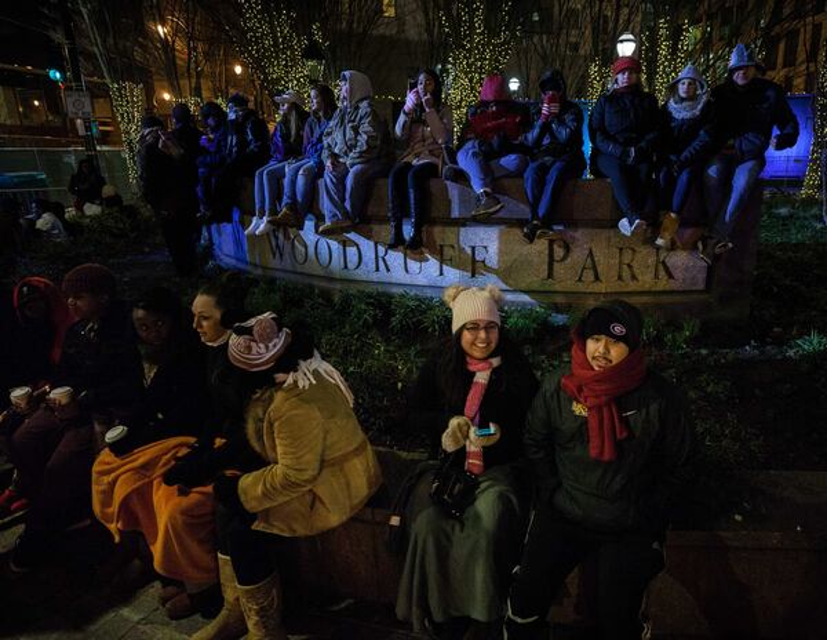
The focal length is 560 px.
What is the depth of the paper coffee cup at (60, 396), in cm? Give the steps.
Endpoints: (47, 396), (74, 396)
Physical span ≈ 15.9 cm
Span in pixels = 74 − 47 = 27 px
Depth = focal length × physical span / span in pixels = 560 × 15.9 / 27 = 329.8 cm
